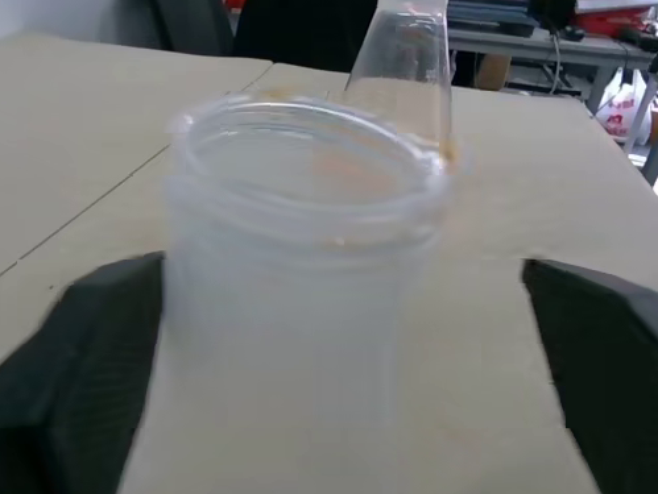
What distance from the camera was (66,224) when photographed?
1.046ft

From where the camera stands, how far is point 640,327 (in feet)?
0.229

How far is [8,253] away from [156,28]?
2.671 feet

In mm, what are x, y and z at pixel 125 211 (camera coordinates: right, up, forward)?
(-134, 24, 337)

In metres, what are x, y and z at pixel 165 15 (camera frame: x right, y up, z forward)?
(-0.310, 0.441, 0.963)

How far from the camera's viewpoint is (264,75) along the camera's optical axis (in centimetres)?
68.6

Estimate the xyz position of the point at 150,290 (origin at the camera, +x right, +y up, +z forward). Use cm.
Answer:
(-3.0, -0.7, 8.6)

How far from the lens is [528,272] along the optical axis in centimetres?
10.4

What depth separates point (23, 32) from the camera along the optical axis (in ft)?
2.365

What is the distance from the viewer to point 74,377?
61 millimetres

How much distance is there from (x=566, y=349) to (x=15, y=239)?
1.013ft

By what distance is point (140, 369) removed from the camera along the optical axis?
0.081 meters

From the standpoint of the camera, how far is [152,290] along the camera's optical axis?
8.7 centimetres

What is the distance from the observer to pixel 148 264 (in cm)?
8.7

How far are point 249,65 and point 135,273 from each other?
712 millimetres

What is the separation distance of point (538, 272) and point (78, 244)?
0.275 meters
